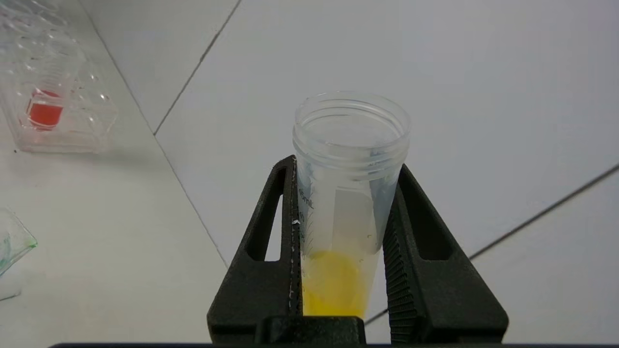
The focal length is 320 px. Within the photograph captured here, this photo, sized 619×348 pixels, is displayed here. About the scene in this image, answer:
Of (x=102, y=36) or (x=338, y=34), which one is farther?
(x=102, y=36)

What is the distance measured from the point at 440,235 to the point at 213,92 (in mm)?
407

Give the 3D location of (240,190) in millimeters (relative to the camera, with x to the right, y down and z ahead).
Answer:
(-94, 17, 413)

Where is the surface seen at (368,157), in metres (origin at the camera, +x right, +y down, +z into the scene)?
(0.016, -0.006, 0.087)

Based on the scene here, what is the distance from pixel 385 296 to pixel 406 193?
0.242 metres

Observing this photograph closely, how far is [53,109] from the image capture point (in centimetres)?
34.2

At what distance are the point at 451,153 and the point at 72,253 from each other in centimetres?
37.7

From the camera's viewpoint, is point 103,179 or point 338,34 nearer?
point 338,34

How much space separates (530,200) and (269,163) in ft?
0.877

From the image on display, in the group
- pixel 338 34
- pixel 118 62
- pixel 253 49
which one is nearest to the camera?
pixel 338 34

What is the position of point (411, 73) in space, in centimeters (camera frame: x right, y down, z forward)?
(9.3, -9.8, 29.4)

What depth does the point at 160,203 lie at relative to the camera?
0.429 meters

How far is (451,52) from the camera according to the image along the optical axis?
275 millimetres

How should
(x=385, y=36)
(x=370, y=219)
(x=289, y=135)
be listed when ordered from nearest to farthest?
(x=370, y=219)
(x=385, y=36)
(x=289, y=135)

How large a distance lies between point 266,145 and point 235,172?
0.205ft

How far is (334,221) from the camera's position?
0.098 metres

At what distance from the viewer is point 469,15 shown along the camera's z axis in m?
0.267

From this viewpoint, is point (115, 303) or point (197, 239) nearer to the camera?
point (115, 303)

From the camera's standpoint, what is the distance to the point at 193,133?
1.505 ft

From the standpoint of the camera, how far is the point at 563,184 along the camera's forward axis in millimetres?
237

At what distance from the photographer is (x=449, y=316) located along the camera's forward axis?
66 mm

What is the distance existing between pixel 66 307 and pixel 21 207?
4.46 inches

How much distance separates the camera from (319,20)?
0.341 m
